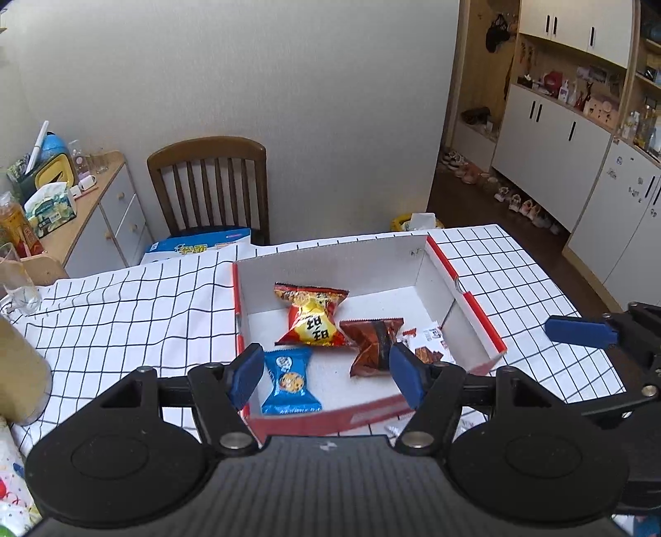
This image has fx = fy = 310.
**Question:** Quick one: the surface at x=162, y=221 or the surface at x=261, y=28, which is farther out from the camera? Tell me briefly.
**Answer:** The surface at x=162, y=221 is farther.

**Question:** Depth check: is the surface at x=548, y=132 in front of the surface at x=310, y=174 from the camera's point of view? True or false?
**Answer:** False

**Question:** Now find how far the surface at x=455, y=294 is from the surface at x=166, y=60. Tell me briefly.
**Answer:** They're about 105.3 centimeters apart.

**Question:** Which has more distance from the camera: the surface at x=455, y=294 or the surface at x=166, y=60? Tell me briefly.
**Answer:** The surface at x=166, y=60 is the more distant one.

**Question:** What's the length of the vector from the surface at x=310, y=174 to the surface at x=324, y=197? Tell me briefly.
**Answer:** Best guess: 12.9 centimeters.

